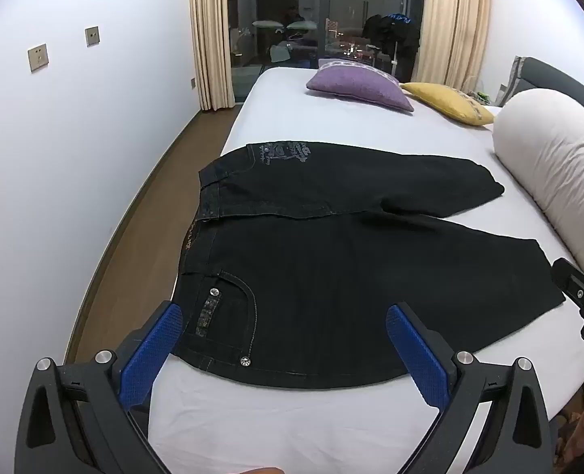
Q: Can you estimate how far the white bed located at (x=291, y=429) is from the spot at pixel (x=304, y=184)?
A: 40.0 centimeters.
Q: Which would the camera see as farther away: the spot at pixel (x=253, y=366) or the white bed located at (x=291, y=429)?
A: The spot at pixel (x=253, y=366).
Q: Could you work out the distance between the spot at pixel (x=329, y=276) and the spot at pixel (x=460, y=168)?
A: 54.9 centimeters.
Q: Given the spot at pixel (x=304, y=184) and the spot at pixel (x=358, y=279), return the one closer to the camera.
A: The spot at pixel (x=358, y=279).
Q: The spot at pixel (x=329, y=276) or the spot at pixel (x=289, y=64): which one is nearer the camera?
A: The spot at pixel (x=329, y=276).
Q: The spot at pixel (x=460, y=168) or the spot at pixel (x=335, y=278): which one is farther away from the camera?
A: The spot at pixel (x=460, y=168).
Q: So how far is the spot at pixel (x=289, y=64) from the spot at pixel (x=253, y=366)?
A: 351.4 centimeters.
